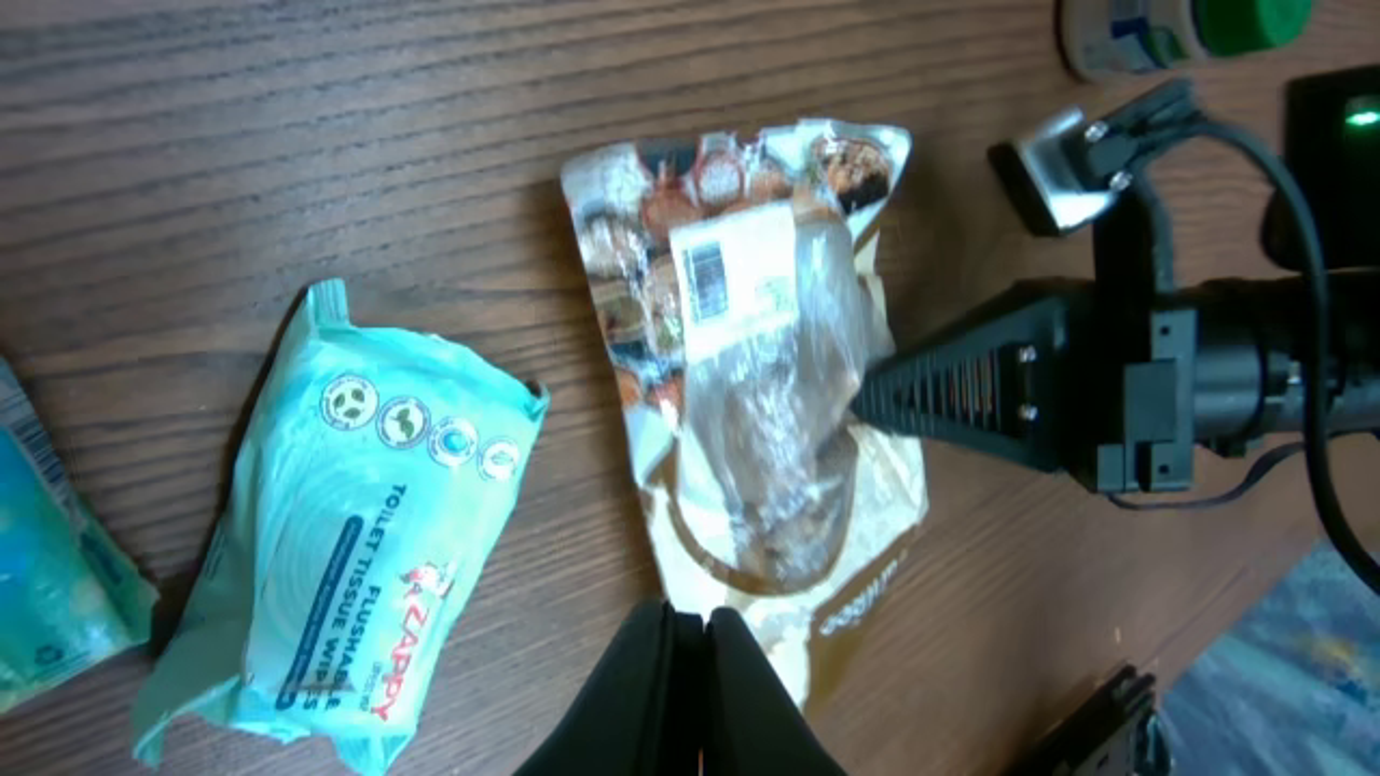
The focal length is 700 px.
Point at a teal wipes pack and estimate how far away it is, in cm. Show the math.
Location: (395, 423)
Opposite edges: (269, 735), (433, 336)
Size in pixels = sqrt((433 - 269)**2 + (735 - 336)**2) = 431 px
Physical size ~ 11.3 cm
Depth = focal length * physical size / size in pixels = 700 * 11.3 / 431 = 18.4 cm
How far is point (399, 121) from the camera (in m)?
0.195
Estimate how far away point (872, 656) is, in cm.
35.6
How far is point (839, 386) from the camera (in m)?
0.258
